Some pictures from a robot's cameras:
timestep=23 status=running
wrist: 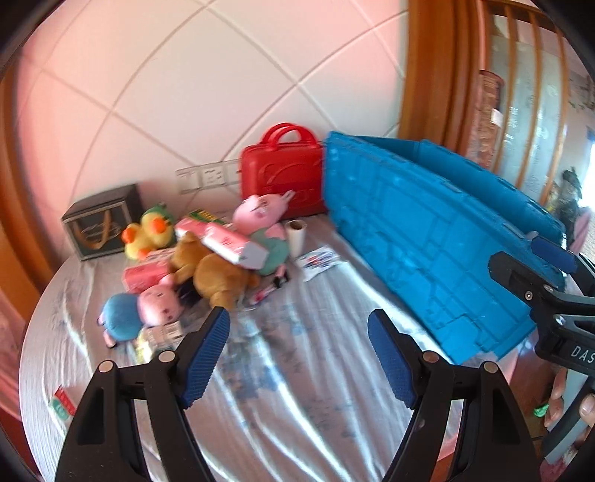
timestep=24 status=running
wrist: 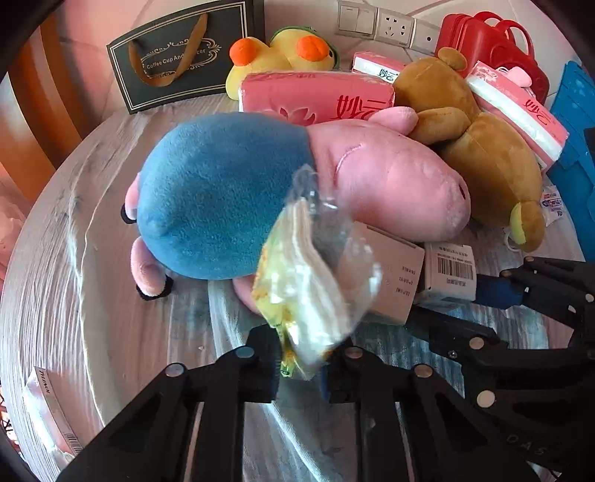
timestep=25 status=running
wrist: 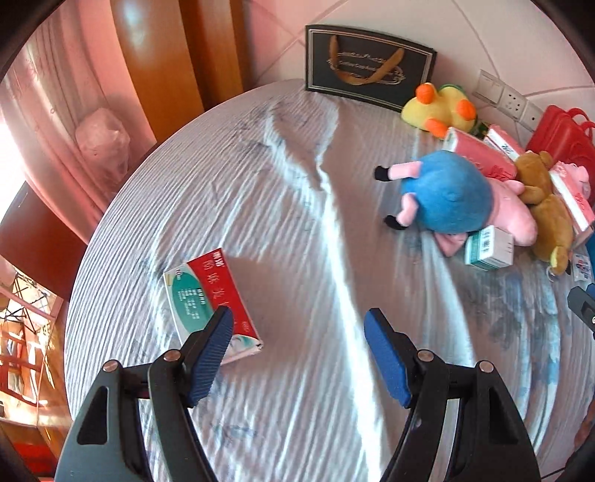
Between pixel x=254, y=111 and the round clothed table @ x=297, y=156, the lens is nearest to the round clothed table @ x=297, y=156.
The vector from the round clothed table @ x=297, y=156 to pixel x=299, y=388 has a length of 11.0 inches.
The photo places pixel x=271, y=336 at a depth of 7.6 inches.
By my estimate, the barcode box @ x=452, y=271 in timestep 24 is 3.5 inches from the camera.
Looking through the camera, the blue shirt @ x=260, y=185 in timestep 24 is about 3.4 inches away.
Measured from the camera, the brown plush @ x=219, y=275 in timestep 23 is 15.8 inches away.
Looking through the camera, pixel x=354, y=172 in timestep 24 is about 3.6 inches away.
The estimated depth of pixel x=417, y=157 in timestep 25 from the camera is 12.4 inches.
